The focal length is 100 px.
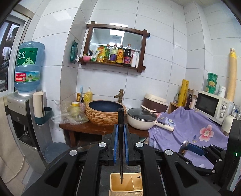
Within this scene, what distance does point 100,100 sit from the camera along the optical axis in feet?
3.394

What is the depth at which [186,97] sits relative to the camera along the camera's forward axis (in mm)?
1031

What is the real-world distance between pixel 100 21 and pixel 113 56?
55.8 centimetres

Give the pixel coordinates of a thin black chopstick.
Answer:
(121, 146)

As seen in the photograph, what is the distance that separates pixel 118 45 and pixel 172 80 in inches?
32.97

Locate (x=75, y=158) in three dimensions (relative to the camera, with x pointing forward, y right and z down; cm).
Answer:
(5.4, -3.4, 4.5)

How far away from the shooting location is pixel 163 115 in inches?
34.74

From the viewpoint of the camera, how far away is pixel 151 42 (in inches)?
40.19

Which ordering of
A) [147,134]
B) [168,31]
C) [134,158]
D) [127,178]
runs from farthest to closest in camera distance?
[168,31] → [147,134] → [127,178] → [134,158]

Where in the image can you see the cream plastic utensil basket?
(126, 189)

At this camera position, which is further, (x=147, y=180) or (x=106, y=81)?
(x=106, y=81)

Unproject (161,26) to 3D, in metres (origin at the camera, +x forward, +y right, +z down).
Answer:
(0.965, 0.568, -1.023)

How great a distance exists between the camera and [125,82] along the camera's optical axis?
1.113 metres

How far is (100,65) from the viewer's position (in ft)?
3.398

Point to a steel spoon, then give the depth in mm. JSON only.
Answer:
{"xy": [183, 145], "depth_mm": 151}

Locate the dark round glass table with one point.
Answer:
(106, 174)

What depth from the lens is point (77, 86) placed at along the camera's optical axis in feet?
3.464

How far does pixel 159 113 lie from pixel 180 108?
335mm

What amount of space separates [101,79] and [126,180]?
1.008 metres

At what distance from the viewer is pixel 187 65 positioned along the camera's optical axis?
44.08 inches

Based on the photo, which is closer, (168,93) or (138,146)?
(138,146)
